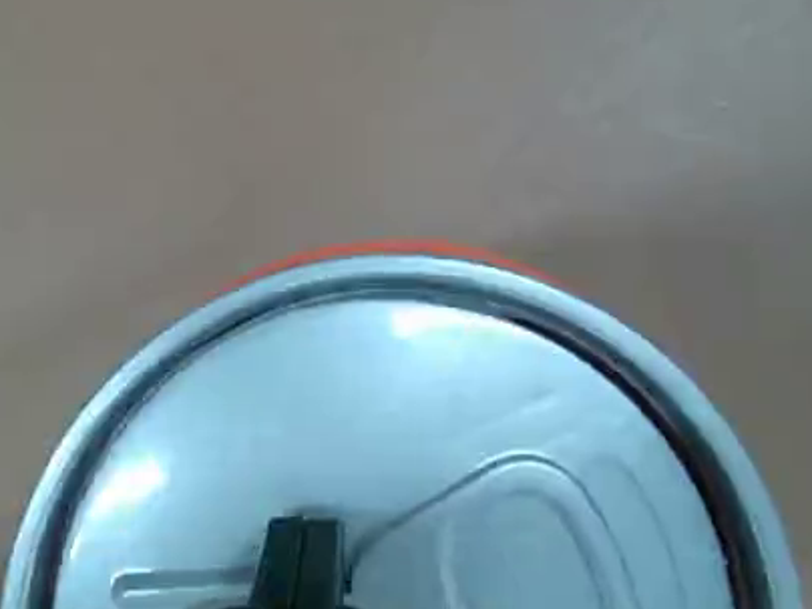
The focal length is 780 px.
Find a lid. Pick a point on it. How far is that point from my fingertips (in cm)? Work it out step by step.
Where the fingertips would meet: pixel (311, 551), depth ≈ 15.6 cm
Lid: pixel (439, 404), depth ≈ 16.2 cm
Forward = object depth - fingertip depth = 16.2 - 15.6 = 0.6 cm
Right of the fingertips ≈ 2.6 cm
Down from the fingertips ≈ -2.8 cm
Distance = √(forward² + right² + down²) = √(0.6² + 2.6² + (-2.8)²) = 3.9 cm
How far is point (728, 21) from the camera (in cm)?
37.0
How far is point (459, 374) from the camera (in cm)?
16.2
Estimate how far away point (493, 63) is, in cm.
37.3
